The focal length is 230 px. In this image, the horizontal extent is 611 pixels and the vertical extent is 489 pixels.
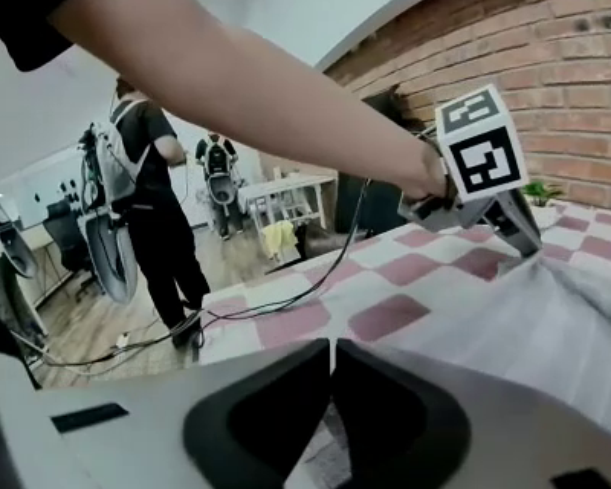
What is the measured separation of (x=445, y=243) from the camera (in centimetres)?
34.6

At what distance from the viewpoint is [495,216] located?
0.611 ft

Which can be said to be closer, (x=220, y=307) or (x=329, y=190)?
(x=220, y=307)

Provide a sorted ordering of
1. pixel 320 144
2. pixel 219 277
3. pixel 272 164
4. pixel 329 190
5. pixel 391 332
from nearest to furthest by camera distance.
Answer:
1. pixel 320 144
2. pixel 391 332
3. pixel 329 190
4. pixel 219 277
5. pixel 272 164

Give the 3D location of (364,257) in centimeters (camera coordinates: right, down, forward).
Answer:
(9.7, 2.2, 37.2)

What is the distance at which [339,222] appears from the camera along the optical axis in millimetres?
1100

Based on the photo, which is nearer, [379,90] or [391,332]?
[391,332]

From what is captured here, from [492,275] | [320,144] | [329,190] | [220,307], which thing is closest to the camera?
[320,144]

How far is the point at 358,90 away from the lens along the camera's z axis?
40.00 inches

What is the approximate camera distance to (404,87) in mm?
749

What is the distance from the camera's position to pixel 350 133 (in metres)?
0.179

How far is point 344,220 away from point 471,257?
2.600ft

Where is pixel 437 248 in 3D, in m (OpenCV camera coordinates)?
(0.217, 0.009, 0.342)

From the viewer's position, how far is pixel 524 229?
0.178 metres

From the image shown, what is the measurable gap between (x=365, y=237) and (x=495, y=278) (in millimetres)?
588

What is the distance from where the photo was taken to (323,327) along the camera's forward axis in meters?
0.244

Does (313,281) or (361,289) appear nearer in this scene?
(361,289)

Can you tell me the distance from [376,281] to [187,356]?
140.9cm

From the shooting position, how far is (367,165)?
0.200 metres

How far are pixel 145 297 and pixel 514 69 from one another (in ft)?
9.533

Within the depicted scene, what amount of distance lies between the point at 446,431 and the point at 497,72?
2.682ft

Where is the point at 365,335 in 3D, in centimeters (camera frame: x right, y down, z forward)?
(5.9, 9.2, 21.9)

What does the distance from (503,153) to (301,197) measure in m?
1.584
